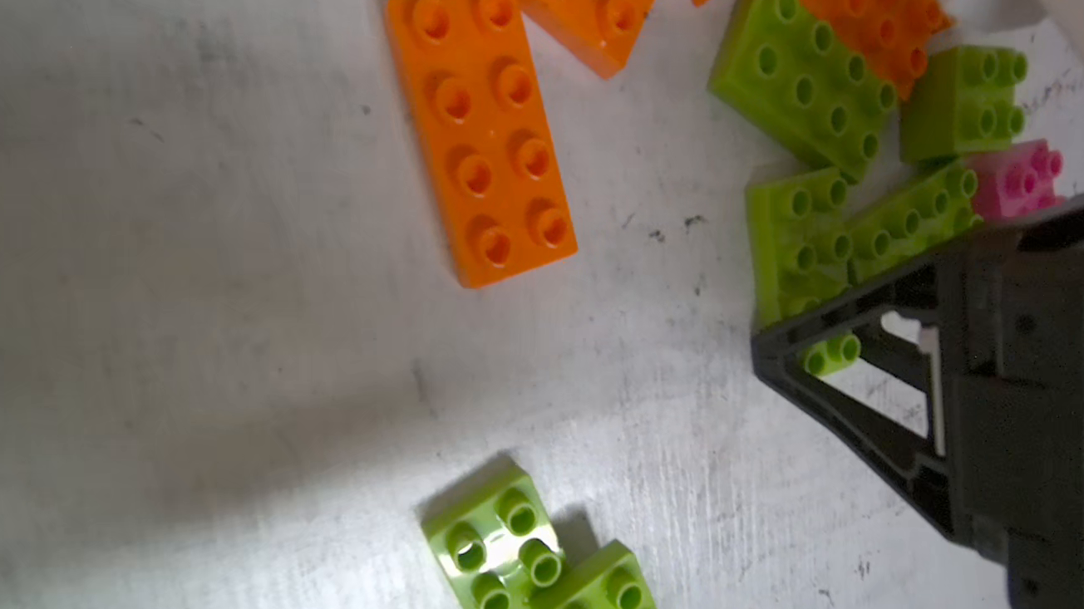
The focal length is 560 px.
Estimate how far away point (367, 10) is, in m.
0.130
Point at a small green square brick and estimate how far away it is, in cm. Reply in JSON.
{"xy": [805, 89], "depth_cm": 16.6}
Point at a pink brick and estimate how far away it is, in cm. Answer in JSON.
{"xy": [1021, 172], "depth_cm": 19.5}
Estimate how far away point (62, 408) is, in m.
0.117
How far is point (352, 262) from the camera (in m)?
0.136
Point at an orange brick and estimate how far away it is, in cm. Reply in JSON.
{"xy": [461, 47], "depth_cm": 12.9}
